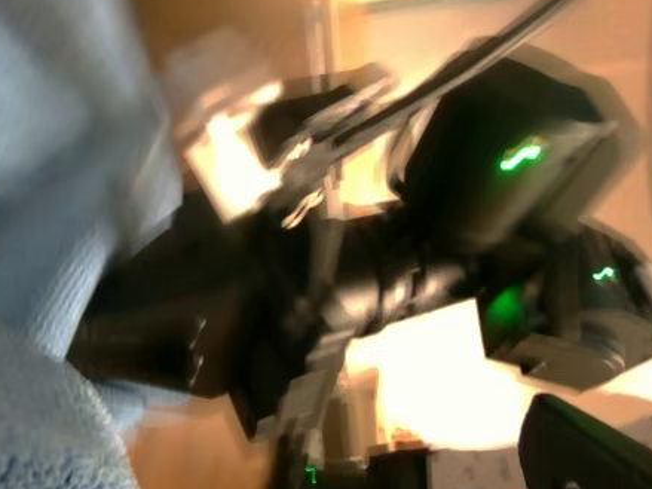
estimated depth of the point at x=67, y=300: 14.6 cm
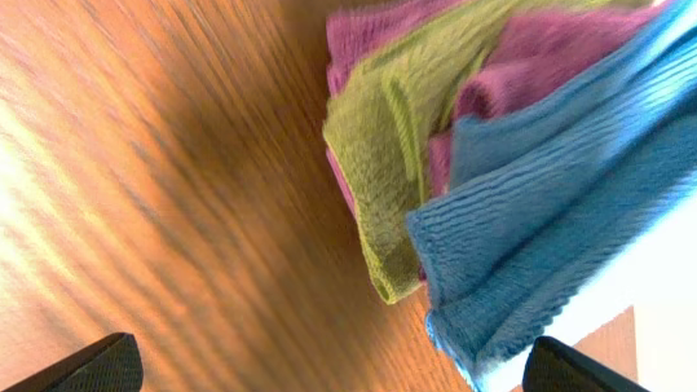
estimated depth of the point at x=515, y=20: 16.2 cm
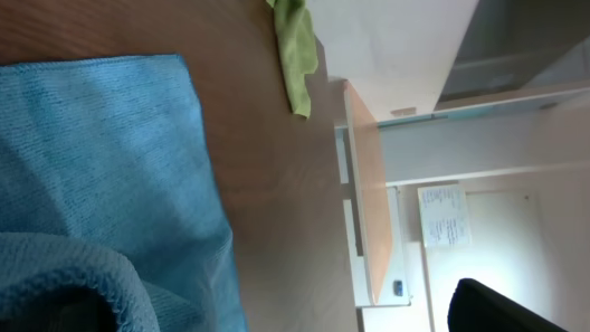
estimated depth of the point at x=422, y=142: 347.6 cm
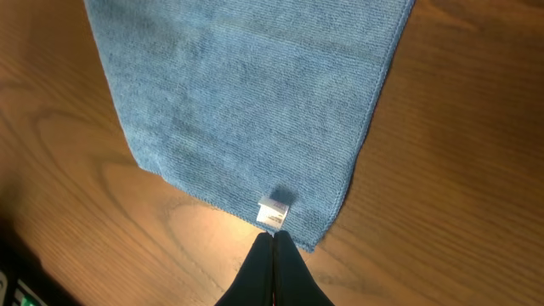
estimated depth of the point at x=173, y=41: 24.0 cm
